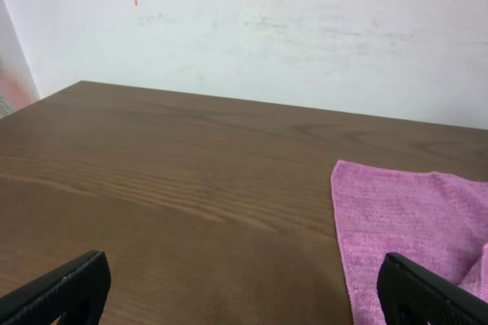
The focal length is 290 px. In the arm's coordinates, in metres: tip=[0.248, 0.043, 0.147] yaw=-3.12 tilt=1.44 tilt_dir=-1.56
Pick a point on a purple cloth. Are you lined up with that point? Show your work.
Purple cloth: pixel (441, 218)
Where the gripper would land, going straight down: below the image
Gap right in the image ≈ 0.245 m
Gap up in the image ≈ 0.192 m
Image right, in the arm's axes = (cos(yaw), sin(yaw)) = (cos(-3.12), sin(-3.12)) = (-1.000, -0.022)
Image up, in the arm's axes = (-sin(yaw), cos(yaw)) = (0.022, -1.000)
Move = gap right × image right + gap up × image up = 0.245 × (-1.000, -0.022) + 0.192 × (0.022, -1.000) = (-0.241, -0.197) m
Target = tip + move = (0.248, 0.043) + (-0.241, -0.197) = (0.007, -0.154) m
Length of the move = √((-0.241)² + (-0.197)²) = 0.311 m
Lined up (within 0.02 m)? 0.311 ≥ 0.02, so no
